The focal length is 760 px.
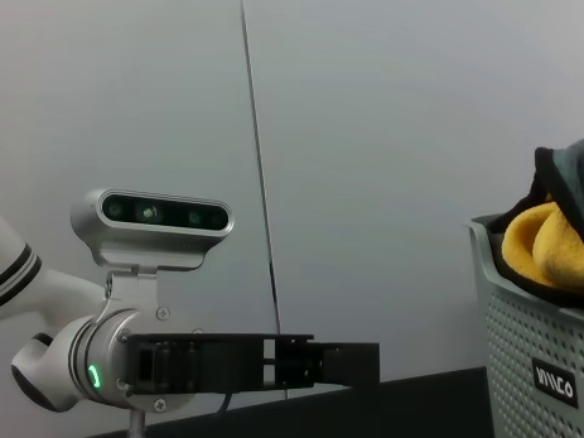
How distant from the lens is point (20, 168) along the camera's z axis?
78.8 centimetres

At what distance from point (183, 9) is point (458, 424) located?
0.49 meters

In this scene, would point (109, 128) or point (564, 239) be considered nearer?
point (564, 239)

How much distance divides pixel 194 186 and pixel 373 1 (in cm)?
27.7

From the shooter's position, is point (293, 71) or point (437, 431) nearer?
point (437, 431)

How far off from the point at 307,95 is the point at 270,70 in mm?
48

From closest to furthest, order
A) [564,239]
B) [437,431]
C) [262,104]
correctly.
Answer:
[564,239]
[437,431]
[262,104]

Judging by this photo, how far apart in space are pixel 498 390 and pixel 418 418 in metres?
0.15

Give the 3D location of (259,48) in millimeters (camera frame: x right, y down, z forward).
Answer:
(-35, -182, 809)

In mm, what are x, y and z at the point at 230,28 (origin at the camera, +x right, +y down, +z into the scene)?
(-65, -201, 803)

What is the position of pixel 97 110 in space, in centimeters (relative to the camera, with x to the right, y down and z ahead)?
(-20.1, -11.2, 79.4)

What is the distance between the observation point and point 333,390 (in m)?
0.84

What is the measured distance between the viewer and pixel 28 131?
78.6cm

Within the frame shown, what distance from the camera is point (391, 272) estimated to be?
853mm

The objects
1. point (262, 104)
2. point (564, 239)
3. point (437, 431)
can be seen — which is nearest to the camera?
point (564, 239)

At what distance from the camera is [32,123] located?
0.79 meters

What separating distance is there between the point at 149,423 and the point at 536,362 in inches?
17.22

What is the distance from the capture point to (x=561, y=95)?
2.813 ft

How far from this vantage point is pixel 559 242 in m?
0.39

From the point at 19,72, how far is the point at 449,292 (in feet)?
1.69

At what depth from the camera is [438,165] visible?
0.85 m

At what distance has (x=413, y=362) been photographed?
0.86 metres

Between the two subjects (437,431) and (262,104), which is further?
(262,104)
